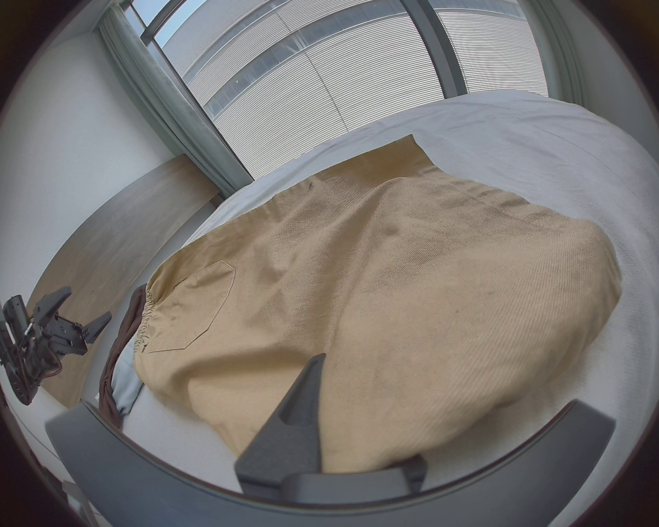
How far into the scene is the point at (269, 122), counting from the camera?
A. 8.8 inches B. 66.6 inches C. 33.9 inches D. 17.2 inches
C

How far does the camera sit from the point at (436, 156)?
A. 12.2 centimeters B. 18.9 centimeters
B

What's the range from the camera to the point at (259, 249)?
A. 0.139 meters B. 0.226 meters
B

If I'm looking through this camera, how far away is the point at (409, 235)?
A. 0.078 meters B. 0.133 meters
B

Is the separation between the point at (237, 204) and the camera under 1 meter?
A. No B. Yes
B

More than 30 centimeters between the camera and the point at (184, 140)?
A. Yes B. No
A

